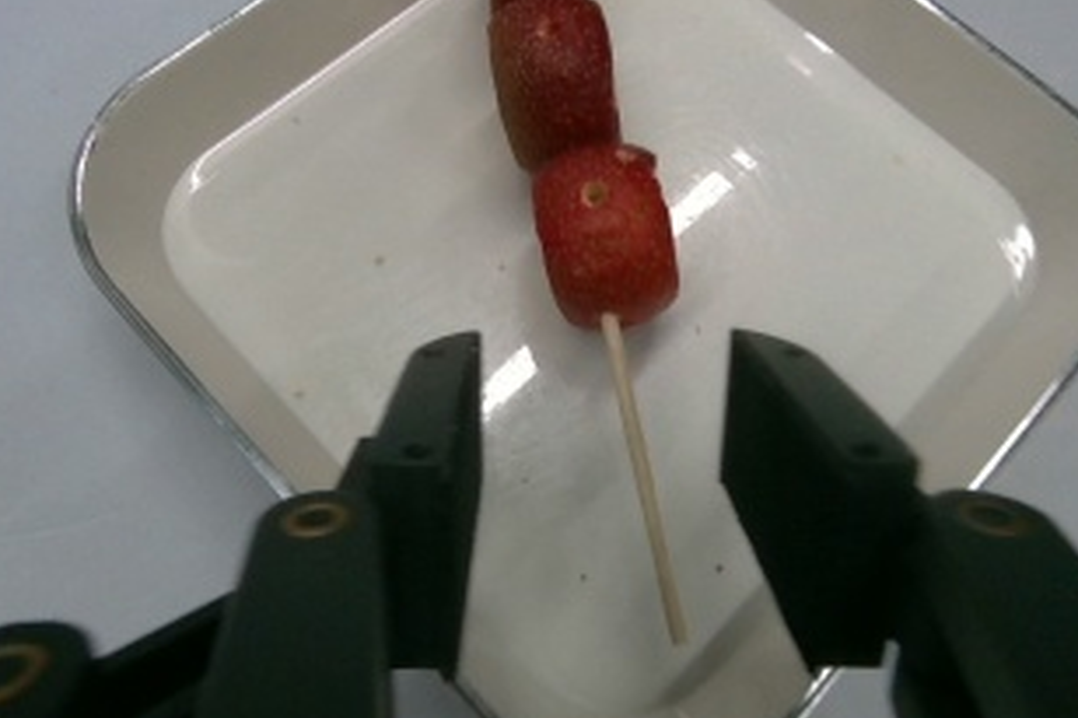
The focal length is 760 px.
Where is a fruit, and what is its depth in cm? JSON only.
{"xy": [603, 229], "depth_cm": 11.4}
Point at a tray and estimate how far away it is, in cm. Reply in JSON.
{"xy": [908, 211], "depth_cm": 15.1}
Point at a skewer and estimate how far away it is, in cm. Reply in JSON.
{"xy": [610, 320], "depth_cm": 10.9}
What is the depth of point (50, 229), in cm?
14.4
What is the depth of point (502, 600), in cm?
12.3
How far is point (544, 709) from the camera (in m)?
0.115
